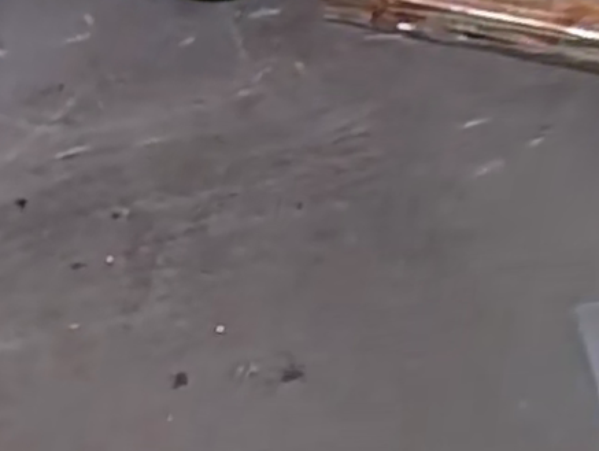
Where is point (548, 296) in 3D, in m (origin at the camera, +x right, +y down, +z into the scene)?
(0.129, 0.037, 0.510)

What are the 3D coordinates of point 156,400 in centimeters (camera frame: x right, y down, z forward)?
(-7.0, 8.6, 48.0)

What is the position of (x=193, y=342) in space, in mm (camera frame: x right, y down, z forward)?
(-54, 60, 506)

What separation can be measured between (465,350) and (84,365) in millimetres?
193

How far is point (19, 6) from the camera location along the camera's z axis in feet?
2.320

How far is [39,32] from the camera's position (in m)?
0.688

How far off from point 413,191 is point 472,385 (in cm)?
12.8

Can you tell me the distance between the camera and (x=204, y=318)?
514 millimetres

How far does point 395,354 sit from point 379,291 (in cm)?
4.0

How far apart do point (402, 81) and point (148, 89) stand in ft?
0.523

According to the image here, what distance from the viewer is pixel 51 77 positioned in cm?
64.6

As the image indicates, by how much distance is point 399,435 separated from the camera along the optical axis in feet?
1.525

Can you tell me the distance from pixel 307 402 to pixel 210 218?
0.132 m

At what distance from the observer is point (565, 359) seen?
0.485m

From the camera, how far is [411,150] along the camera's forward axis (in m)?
0.583

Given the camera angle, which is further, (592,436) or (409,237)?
(409,237)

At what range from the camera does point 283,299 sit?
52.0 centimetres

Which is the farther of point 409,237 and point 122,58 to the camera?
point 122,58

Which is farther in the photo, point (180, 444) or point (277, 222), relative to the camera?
point (277, 222)

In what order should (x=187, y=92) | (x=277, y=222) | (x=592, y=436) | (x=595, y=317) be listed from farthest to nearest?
(x=187, y=92), (x=277, y=222), (x=595, y=317), (x=592, y=436)

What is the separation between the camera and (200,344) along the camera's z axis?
0.503m

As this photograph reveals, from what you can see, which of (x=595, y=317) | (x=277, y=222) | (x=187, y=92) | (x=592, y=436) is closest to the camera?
(x=592, y=436)

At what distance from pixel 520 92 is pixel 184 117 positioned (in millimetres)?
208
